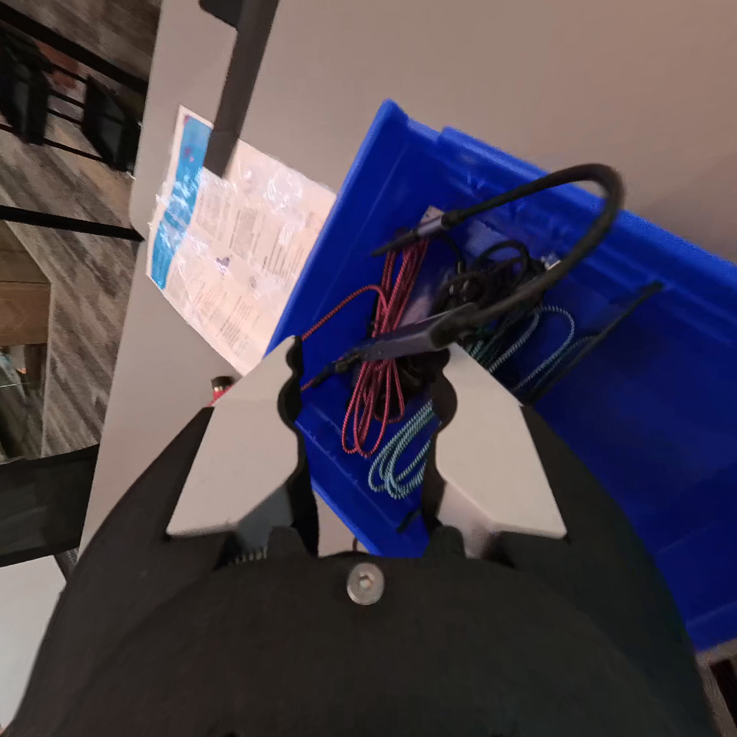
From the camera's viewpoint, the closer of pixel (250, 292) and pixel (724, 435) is pixel (724, 435).
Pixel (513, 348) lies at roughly 20.6cm from the camera.
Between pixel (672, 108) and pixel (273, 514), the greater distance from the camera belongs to pixel (672, 108).
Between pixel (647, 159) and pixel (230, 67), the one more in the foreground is pixel (647, 159).
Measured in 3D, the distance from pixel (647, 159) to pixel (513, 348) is 12.7cm.
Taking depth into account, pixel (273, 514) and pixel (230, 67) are 43.9cm apart.
